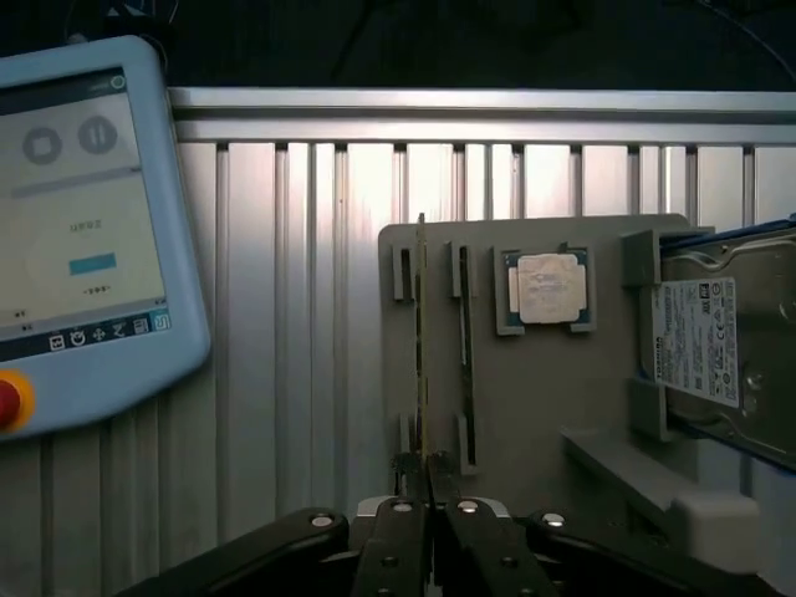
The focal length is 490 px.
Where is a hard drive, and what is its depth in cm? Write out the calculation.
Pixel: (721, 336)
Edge pixels: (718, 234), (718, 438)
Span in the image = 438 - 234 = 204 px
True span ≈ 10.4 cm
Distance from the camera = focal length * true span / span in the image = 490 * 10.4 / 204 = 25.0 cm
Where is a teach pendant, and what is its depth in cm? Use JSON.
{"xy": [75, 236], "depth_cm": 29.6}
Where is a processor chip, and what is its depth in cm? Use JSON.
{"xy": [549, 289], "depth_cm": 30.8}
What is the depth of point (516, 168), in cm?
33.3
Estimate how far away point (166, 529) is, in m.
0.326
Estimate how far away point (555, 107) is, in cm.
33.1
